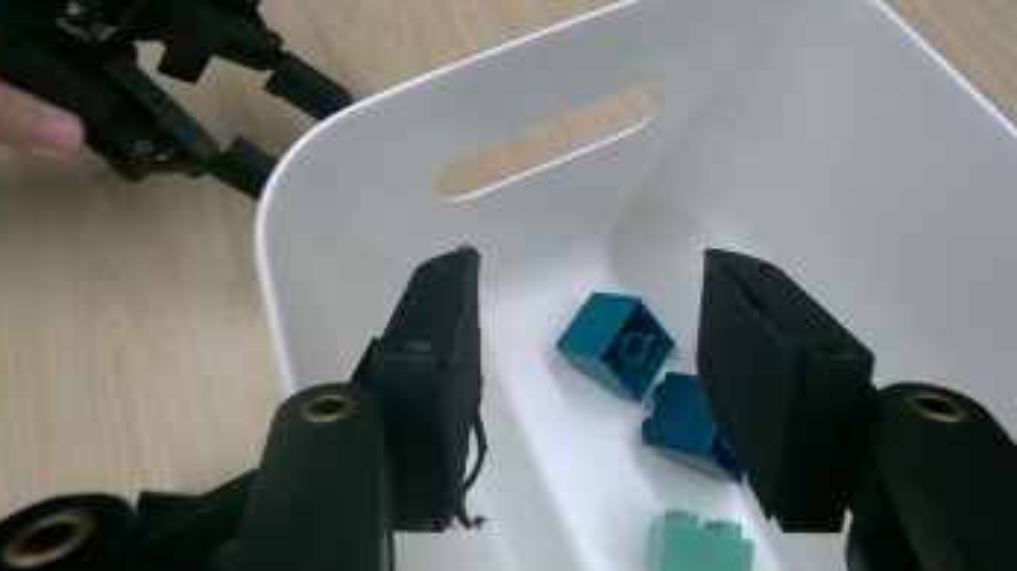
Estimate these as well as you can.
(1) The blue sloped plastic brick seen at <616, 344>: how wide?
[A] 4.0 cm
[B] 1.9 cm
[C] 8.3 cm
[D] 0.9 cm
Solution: A
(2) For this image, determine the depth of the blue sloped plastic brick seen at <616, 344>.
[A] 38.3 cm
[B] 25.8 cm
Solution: B
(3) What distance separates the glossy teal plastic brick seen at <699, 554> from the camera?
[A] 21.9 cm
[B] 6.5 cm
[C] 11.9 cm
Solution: A
